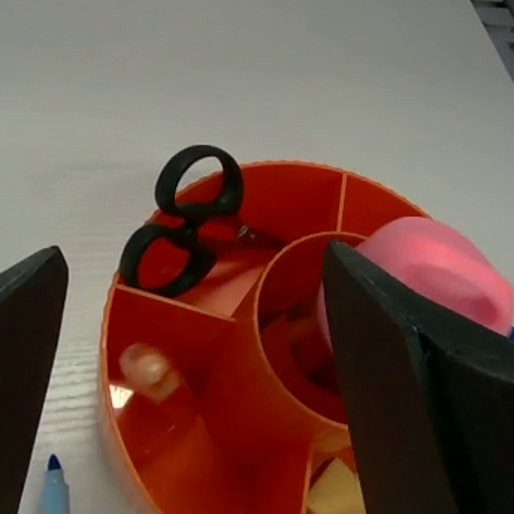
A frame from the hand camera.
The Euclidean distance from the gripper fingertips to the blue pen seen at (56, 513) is 136 millimeters.
